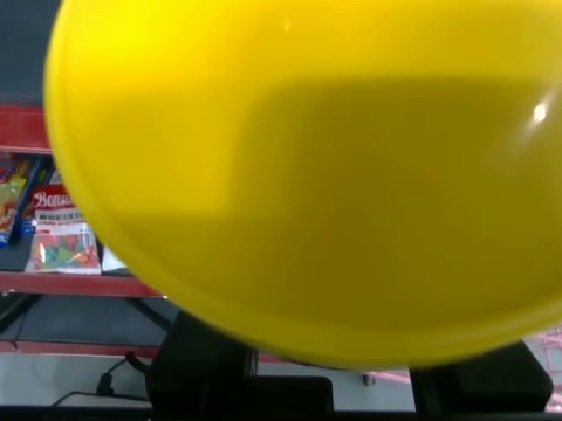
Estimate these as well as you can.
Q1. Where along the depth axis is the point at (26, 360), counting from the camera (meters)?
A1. Roughly 1.057 metres.

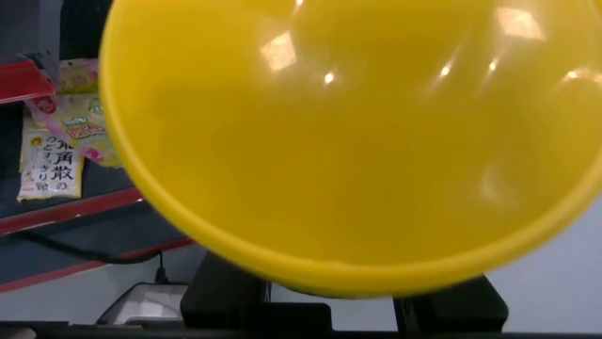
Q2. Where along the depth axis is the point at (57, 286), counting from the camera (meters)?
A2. Roughly 1.091 metres.

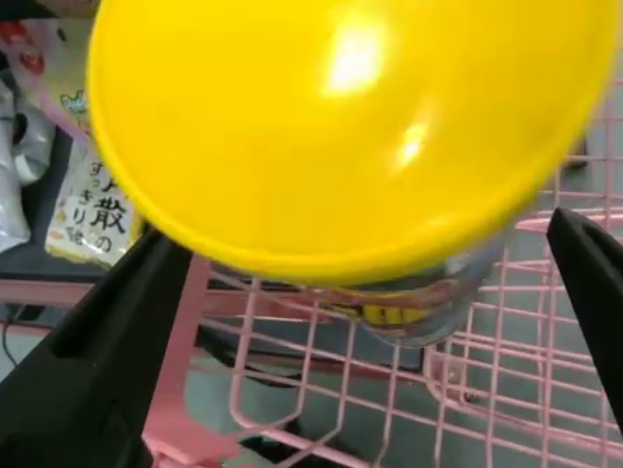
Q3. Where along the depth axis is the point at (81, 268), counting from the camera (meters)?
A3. Roughly 0.498 metres.

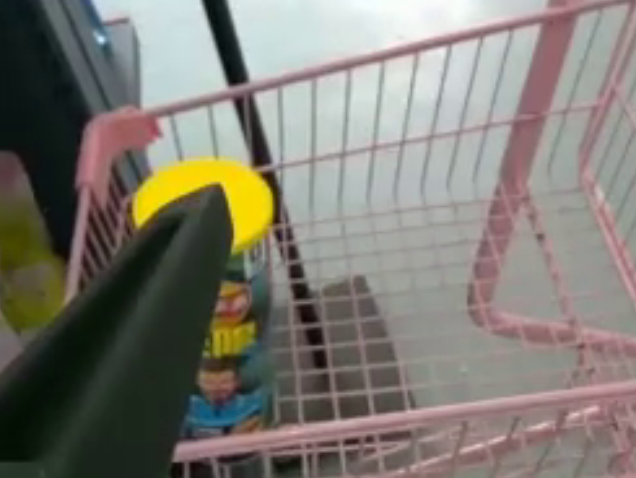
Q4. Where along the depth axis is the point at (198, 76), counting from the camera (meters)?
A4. Roughly 2.035 metres.

